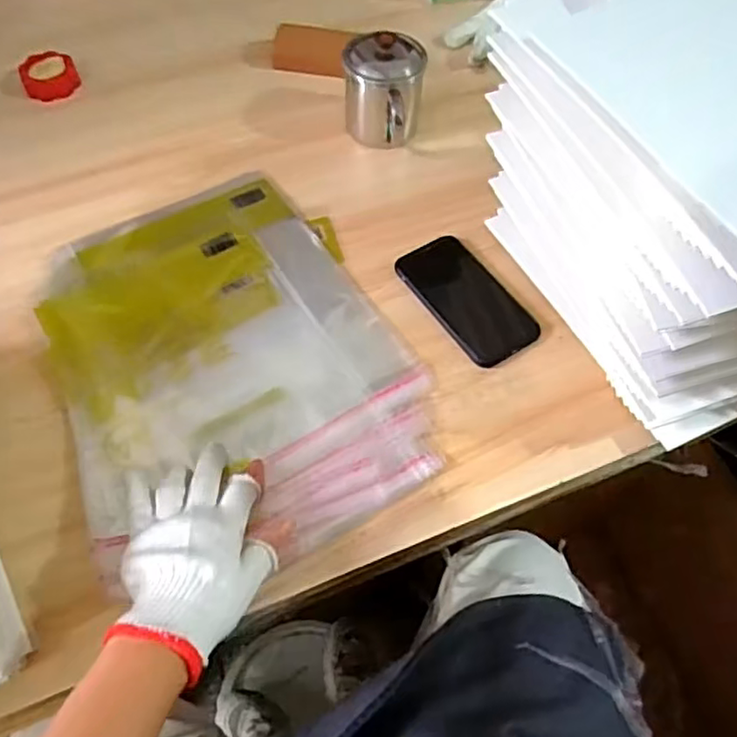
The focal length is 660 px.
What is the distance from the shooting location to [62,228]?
26.70 inches

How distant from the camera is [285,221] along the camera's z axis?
26.86 inches

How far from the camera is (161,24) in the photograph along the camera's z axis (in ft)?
2.73

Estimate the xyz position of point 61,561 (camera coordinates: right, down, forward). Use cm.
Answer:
(-24.1, 15.1, 51.6)

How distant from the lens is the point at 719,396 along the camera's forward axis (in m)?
0.53

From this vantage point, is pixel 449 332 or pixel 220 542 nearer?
pixel 220 542

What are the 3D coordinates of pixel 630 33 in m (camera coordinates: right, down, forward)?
(0.219, -0.280, 0.549)

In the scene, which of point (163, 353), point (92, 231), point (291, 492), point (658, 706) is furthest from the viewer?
point (658, 706)

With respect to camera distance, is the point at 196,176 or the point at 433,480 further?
the point at 196,176

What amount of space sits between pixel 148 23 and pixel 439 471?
686mm

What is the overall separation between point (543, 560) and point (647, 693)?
2.634ft

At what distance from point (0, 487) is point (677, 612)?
1098 mm

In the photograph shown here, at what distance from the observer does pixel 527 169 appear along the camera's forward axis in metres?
0.57

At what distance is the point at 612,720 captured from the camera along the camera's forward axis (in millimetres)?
519

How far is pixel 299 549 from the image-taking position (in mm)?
518

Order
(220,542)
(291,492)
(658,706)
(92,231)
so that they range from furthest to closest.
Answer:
(658,706) > (92,231) > (291,492) > (220,542)

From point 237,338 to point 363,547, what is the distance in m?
0.23

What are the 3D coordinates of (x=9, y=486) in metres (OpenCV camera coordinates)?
(-0.296, 0.097, 0.541)

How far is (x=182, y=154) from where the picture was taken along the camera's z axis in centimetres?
75.0

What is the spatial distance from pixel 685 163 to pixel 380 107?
317 mm

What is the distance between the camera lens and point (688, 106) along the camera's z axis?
54.9 cm

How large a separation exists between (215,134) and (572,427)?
51.5 centimetres

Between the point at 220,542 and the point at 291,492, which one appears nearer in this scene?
the point at 220,542
